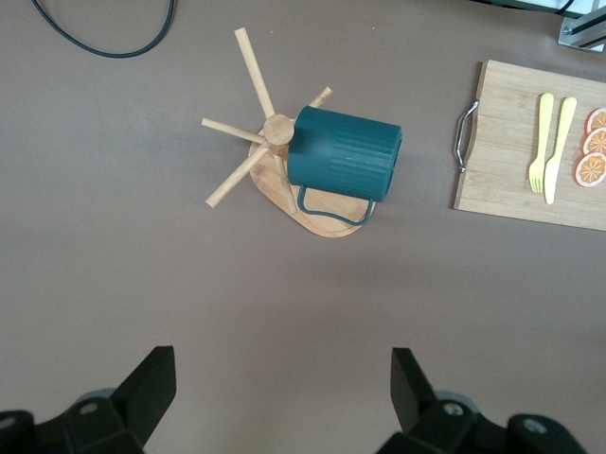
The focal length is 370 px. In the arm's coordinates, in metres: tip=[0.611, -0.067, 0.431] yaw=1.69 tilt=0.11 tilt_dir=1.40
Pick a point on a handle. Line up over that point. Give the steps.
Handle: at (358, 222)
Spot straight below the gripper: (272, 238)
Error right in the picture ≈ 0.140 m
Error up in the picture ≈ 0.024 m
Picture right, in the arm's axes = (cos(yaw), sin(yaw)) = (cos(1.69), sin(1.69)) = (-0.119, 0.993)
Picture up, in the arm's axes = (-sin(yaw), cos(yaw)) = (-0.993, -0.119)
Move = error right * picture right + error up * picture up = 0.140 * (-0.119, 0.993) + 0.024 * (-0.993, -0.119) = (-0.040, 0.136) m
Target = tip + move = (0.611, -0.067) + (-0.040, 0.136) = (0.571, 0.069) m
Length of the move = sqrt((-0.040)^2 + 0.136^2) = 0.142 m
Already lined up (within 0.02 m)? 0.142 >= 0.02, so no
